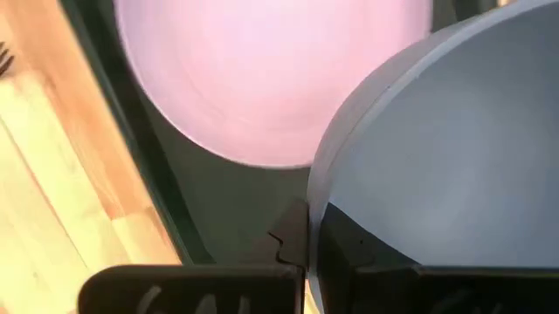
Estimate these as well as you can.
Query: What distance separates the spot at pixel 273,86 from the camera?
Result: 26.5 cm
Query: Tell me how much more distant the spot at pixel 462,12 is than the spot at pixel 348,133.
Result: 19.1 cm
Query: How far is the spot at pixel 501,245 from me, looking through this camera?
Result: 13.7 cm
Query: how far the spot at pixel 462,12 from the spot at pixel 479,296
Result: 32.1 cm
Query: Please identify which of the spot at pixel 237,216 and the spot at pixel 479,296 is nearest the camera.
Result: the spot at pixel 479,296
Query: camera to the spot at pixel 300,143 distance pls
Result: 26.4 cm
Query: how far is it the spot at pixel 237,216 to the spot at pixel 300,143
Result: 10.3 cm
